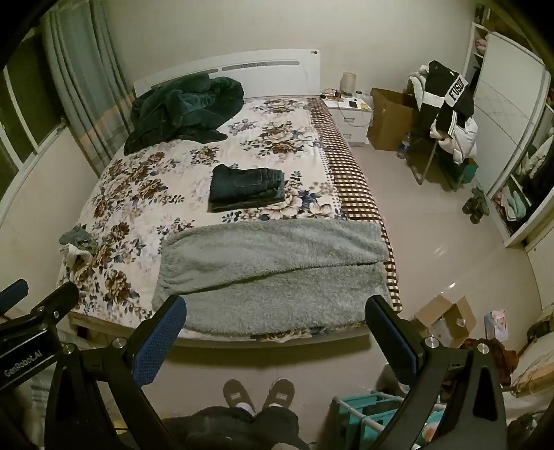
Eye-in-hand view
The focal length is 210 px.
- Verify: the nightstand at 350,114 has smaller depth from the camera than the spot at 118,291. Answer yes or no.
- No.
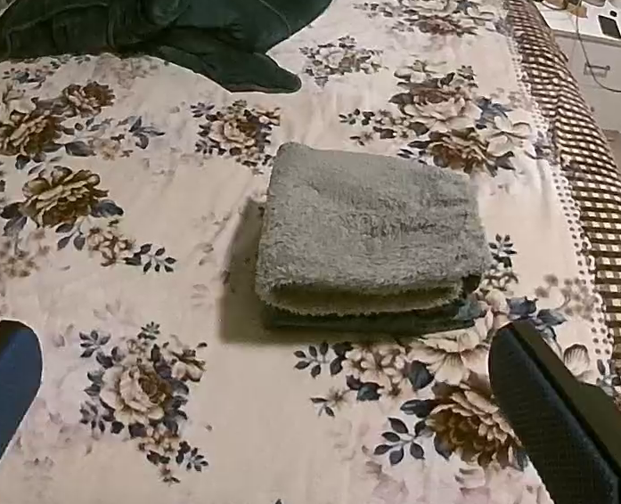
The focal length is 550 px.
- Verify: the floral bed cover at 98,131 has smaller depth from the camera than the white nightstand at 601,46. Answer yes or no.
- Yes.
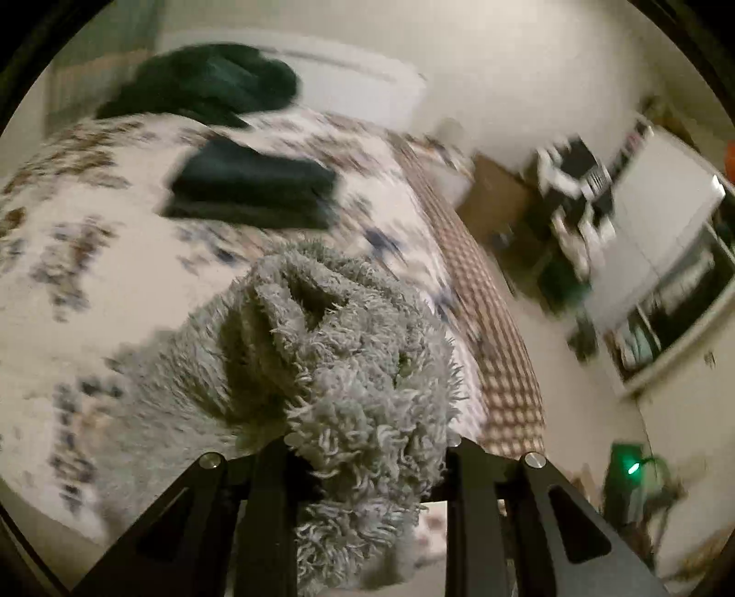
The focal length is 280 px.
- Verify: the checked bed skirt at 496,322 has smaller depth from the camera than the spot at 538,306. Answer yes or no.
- Yes.
